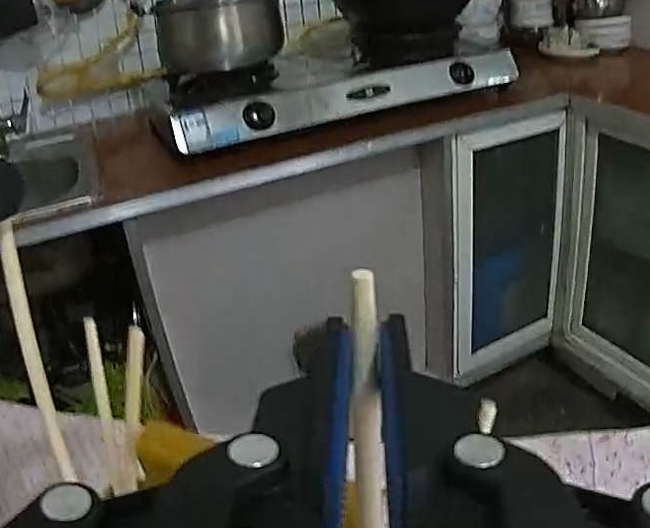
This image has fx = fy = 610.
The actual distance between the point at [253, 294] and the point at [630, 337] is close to 0.857 m.
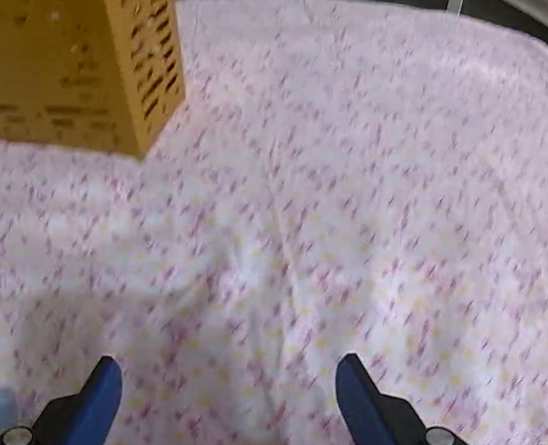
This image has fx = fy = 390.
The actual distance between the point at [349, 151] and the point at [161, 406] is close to 0.173 m.
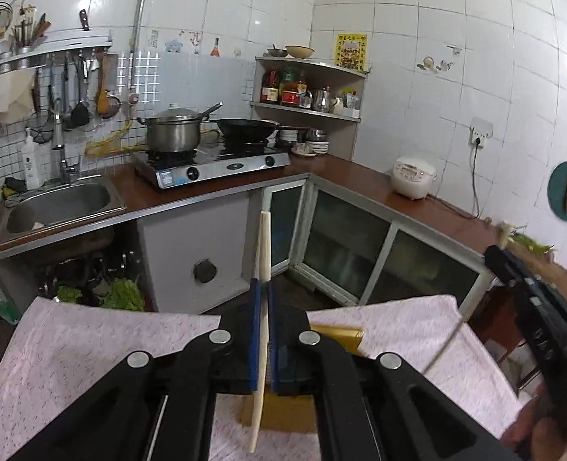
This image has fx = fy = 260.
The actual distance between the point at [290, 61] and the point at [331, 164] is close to 0.715 m.
